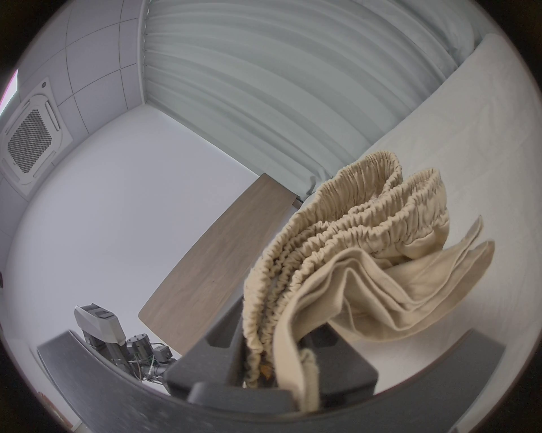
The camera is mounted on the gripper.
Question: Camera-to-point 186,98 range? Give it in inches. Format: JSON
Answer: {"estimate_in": 42.0}

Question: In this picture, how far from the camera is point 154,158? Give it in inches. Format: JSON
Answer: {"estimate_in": 43.3}

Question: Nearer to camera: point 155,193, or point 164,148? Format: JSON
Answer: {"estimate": "point 155,193"}

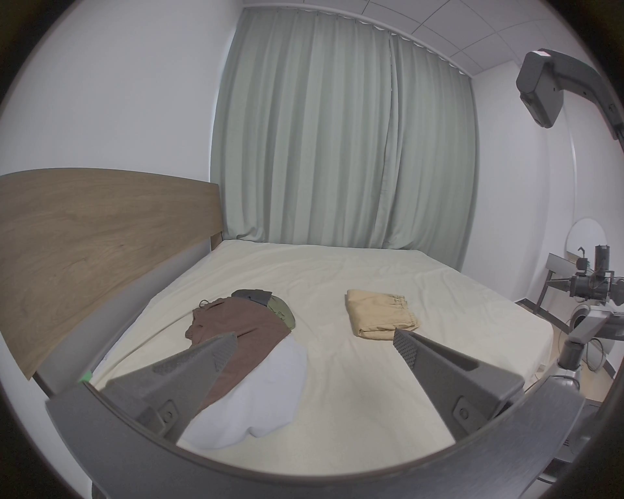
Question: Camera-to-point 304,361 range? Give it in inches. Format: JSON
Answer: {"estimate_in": 15.0}

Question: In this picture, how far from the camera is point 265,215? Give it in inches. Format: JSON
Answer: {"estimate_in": 55.1}

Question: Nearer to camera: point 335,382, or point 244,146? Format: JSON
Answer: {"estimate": "point 335,382"}

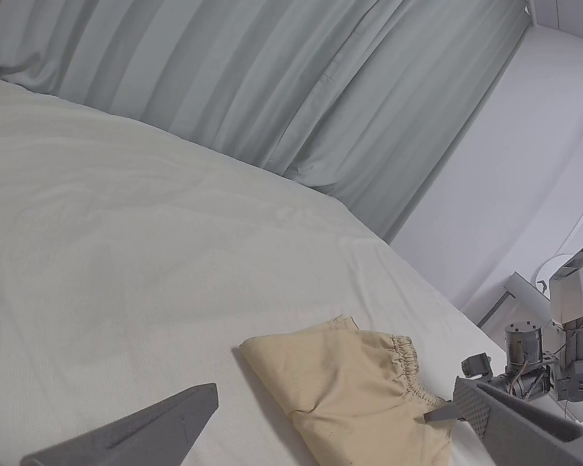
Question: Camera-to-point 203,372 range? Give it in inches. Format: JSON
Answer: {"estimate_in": 9.0}

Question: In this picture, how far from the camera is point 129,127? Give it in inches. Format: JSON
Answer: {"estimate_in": 31.1}

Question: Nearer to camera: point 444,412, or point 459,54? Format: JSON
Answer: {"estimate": "point 444,412"}

